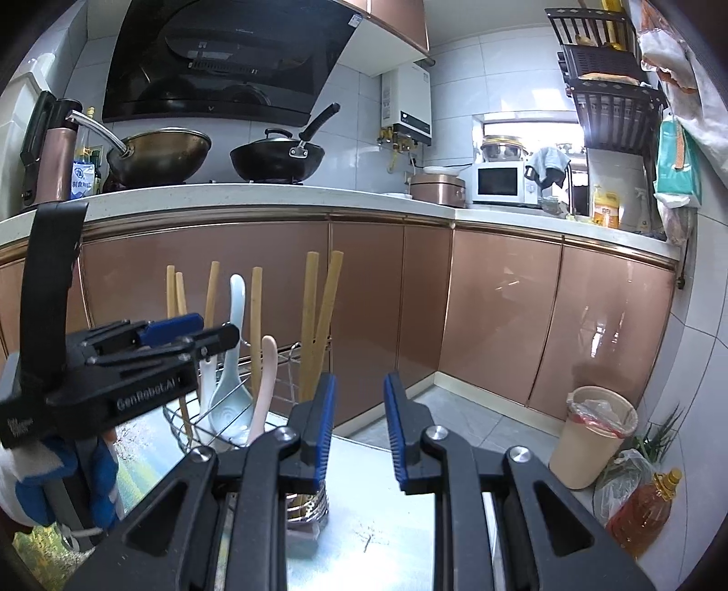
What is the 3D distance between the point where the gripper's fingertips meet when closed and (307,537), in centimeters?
16.1

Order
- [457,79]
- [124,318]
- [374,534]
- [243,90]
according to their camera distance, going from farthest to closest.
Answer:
[457,79]
[243,90]
[124,318]
[374,534]

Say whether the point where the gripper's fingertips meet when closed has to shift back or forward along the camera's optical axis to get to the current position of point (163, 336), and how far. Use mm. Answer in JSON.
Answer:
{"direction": "forward", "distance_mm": 40}

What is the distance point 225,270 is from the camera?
0.51 metres

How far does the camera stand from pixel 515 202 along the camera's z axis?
1227mm

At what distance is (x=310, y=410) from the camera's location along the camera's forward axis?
0.313ft

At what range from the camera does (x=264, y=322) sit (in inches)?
23.68

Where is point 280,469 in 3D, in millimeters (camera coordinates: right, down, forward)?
(-23, 47, 67)

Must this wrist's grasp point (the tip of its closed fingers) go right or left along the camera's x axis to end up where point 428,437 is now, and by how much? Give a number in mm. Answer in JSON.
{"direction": "right", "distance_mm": 20}

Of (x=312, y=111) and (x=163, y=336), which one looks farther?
(x=312, y=111)

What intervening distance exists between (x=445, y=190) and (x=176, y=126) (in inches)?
50.60

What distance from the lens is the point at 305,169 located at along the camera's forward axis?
78.5 centimetres

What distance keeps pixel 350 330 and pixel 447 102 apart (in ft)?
5.21

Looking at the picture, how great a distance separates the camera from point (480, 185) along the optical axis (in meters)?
1.38

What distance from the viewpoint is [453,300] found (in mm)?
1097

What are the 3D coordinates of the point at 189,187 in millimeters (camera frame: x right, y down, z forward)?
(-313, -217, 407)

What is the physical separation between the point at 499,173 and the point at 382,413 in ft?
4.39

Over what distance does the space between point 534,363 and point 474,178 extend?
108.0 centimetres

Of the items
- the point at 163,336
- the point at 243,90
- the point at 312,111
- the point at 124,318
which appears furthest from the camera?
the point at 312,111

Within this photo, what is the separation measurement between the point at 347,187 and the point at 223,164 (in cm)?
63.8

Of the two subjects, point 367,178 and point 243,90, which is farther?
point 367,178

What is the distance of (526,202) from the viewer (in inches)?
46.27

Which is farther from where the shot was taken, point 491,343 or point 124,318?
point 491,343

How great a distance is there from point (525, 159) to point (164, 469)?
180.5 centimetres

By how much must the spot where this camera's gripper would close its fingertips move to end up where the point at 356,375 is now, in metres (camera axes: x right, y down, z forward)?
(-0.013, 0.181, 0.726)

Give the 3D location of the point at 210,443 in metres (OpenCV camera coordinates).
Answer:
(-0.119, 0.109, 0.179)

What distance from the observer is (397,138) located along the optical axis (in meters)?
1.37
